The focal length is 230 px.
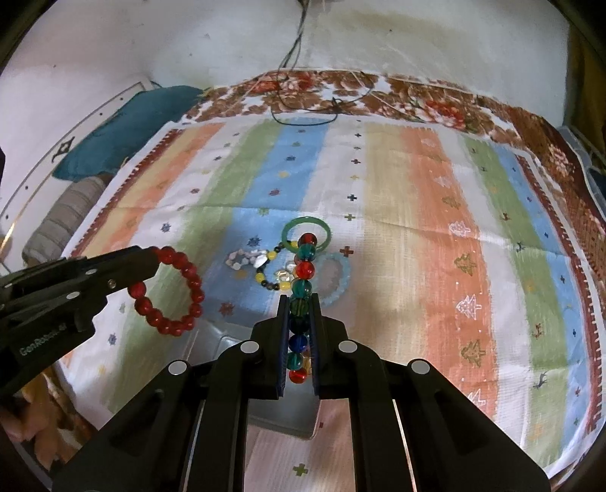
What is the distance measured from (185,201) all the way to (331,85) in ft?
2.196

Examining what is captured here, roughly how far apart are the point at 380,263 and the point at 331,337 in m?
0.239

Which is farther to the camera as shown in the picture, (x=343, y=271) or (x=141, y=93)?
(x=141, y=93)

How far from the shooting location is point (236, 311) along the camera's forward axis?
0.289m

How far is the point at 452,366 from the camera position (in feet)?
0.686

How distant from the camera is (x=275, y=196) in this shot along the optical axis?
0.410 m

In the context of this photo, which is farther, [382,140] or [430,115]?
[430,115]

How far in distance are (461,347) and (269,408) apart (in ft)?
0.789

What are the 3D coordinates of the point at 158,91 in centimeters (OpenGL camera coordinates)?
(-63.8, 69.4, -71.6)

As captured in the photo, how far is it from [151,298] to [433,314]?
40.5 centimetres

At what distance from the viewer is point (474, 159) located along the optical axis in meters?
0.441

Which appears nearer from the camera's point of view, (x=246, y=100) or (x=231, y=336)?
(x=231, y=336)

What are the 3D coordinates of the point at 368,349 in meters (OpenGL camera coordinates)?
(0.024, -0.037, -0.076)

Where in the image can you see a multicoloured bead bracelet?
(303, 279)

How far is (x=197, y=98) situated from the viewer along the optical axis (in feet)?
2.579

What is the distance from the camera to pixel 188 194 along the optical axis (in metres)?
0.451

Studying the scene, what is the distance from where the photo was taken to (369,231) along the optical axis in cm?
33.9

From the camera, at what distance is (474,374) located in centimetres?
19.5
